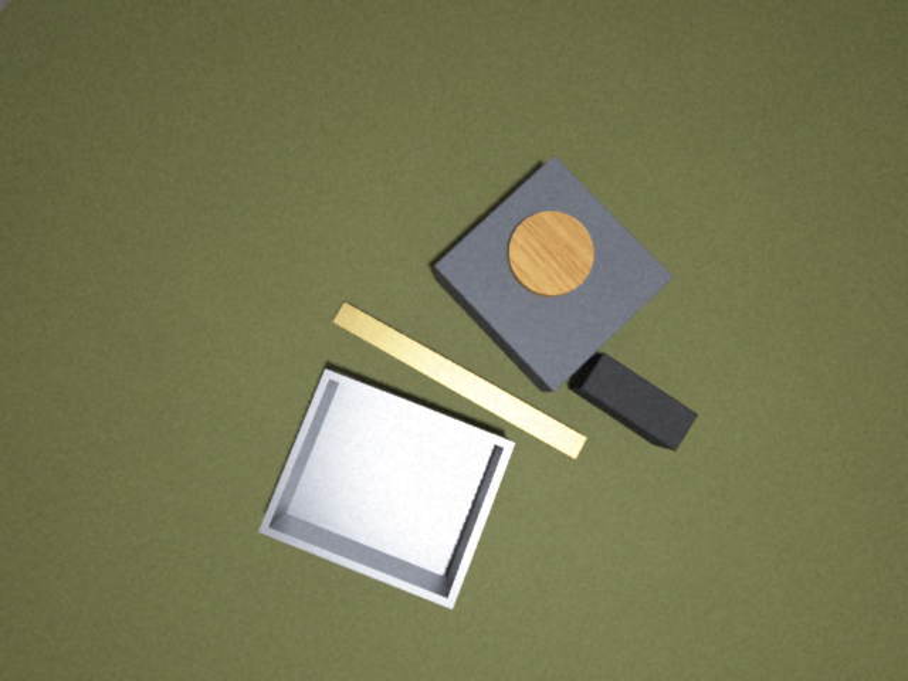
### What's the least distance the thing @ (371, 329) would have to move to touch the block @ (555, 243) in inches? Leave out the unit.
0.4

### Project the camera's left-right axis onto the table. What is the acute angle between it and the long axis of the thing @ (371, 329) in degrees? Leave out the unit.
29

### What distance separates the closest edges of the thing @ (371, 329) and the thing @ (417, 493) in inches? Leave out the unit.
0.3

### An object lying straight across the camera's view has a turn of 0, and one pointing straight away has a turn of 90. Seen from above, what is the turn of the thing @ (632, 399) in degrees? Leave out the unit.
34

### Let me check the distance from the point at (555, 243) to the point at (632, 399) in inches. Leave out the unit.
3.6

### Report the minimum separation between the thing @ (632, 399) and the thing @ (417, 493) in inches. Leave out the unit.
1.8

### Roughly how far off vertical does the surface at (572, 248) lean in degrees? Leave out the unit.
90

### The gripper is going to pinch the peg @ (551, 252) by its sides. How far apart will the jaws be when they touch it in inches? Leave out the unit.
1.7

